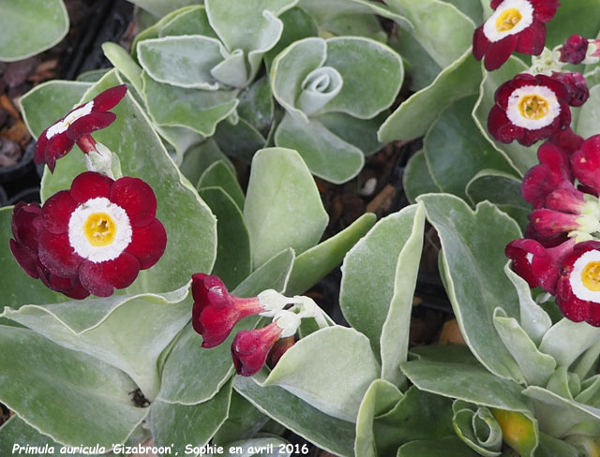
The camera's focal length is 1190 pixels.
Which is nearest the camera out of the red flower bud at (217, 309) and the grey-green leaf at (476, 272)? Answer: The red flower bud
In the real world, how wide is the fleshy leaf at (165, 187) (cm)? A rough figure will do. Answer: Roughly 4 cm
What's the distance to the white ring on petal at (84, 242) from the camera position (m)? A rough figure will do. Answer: Roughly 0.27 m
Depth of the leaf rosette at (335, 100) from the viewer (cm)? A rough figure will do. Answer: Roughly 36 cm
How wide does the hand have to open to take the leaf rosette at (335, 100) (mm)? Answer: Roughly 43 mm
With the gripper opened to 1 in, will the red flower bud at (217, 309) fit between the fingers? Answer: Yes
